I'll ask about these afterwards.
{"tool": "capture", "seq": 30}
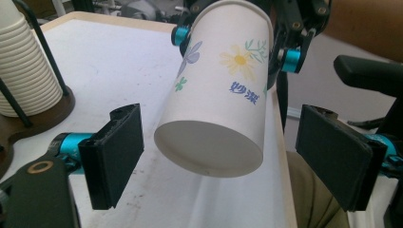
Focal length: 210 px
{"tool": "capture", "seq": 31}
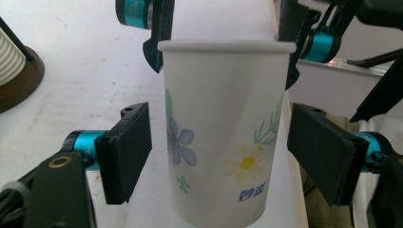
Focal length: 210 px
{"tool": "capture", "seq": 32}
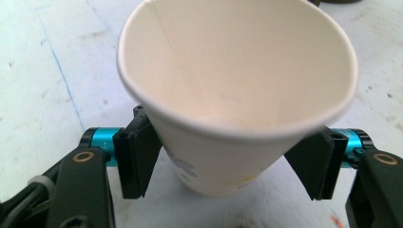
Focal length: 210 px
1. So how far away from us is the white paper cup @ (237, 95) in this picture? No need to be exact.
Around 0.11 m.
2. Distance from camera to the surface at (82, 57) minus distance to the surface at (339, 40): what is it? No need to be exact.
It's 0.11 m deeper.
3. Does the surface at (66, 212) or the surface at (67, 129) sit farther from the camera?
Probably the surface at (67, 129).
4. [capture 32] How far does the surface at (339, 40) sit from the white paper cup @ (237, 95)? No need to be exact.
That's roughly 0.05 m.
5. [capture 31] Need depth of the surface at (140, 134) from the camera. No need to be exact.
0.10 m or so.
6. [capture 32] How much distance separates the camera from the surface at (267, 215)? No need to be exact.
0.11 m or so.
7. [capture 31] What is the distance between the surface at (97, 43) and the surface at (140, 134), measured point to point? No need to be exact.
roughly 0.24 m
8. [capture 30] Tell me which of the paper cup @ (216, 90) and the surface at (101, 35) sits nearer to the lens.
The paper cup @ (216, 90), it seems.
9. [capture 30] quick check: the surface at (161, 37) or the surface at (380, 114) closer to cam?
The surface at (161, 37).
